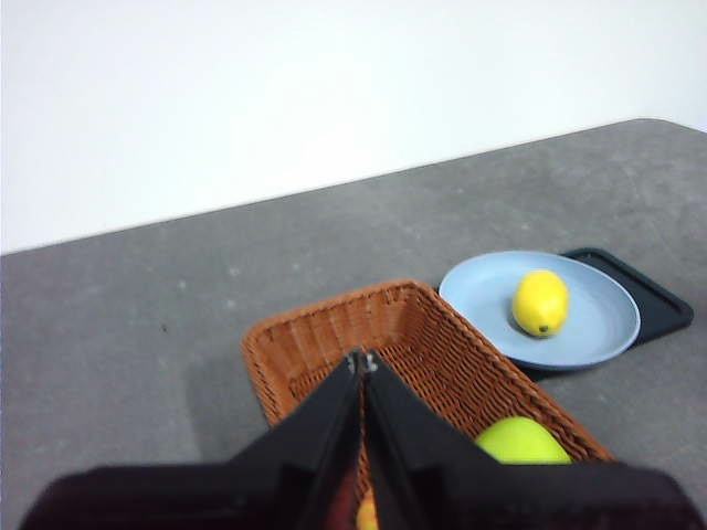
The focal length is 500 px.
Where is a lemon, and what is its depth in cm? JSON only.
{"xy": [541, 300], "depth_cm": 50.4}
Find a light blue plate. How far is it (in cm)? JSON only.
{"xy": [602, 322], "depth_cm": 53.0}
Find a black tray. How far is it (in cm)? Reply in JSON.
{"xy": [666, 314], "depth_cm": 54.4}
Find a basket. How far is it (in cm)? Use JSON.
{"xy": [401, 319], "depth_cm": 51.5}
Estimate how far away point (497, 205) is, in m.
0.77
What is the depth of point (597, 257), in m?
0.64
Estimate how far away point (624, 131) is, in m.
1.01
